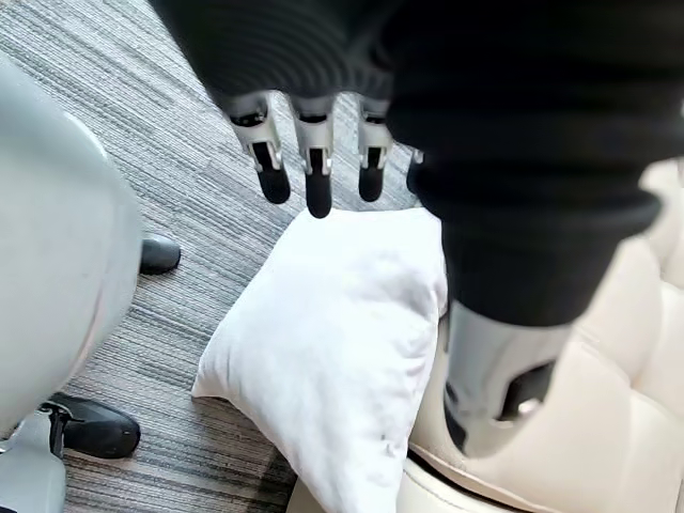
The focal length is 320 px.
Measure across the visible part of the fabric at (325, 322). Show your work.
Actual span ≈ 32.0 cm
Edges: (290, 462), (353, 213)
Apparent span = sqrt((353 - 290)^2 + (462 - 213)^2) = 257 px
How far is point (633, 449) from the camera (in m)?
0.44
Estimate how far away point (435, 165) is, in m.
0.06
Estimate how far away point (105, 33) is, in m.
0.50
